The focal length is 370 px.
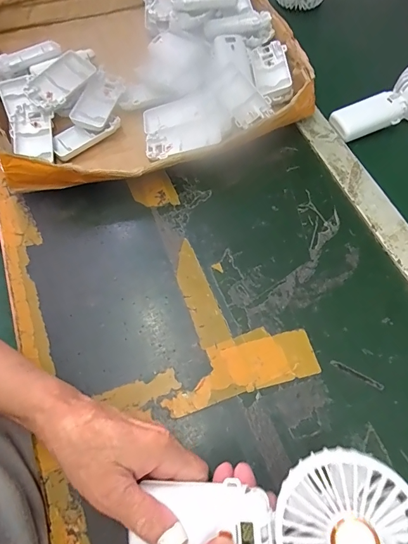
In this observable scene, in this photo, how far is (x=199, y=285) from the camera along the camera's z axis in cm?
40.3

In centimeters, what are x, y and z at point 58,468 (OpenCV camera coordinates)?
(-12.5, 16.8, 33.3)

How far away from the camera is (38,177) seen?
0.408 meters

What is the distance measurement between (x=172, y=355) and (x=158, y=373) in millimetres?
21

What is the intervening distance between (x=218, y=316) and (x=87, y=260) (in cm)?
15.8

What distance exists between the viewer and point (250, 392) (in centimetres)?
36.0

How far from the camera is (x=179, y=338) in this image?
0.382 m

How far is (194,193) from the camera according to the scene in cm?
45.2

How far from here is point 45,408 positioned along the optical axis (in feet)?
0.902

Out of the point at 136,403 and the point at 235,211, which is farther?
the point at 235,211

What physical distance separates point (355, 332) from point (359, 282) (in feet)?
0.182

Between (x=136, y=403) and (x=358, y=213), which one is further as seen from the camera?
(x=358, y=213)

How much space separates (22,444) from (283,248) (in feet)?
1.054

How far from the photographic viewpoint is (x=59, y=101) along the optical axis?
0.461 metres

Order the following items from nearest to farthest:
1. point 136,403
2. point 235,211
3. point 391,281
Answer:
point 136,403
point 391,281
point 235,211

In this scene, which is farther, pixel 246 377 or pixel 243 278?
pixel 243 278

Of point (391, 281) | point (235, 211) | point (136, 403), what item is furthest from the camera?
point (235, 211)

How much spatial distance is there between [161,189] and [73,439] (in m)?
0.286

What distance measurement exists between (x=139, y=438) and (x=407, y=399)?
0.249 m

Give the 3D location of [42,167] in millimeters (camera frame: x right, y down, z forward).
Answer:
(-174, -113, 395)

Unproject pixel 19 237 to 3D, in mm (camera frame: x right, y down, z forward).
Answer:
(-212, -40, 426)

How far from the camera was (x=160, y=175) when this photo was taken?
445mm

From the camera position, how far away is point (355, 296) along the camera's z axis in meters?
0.398
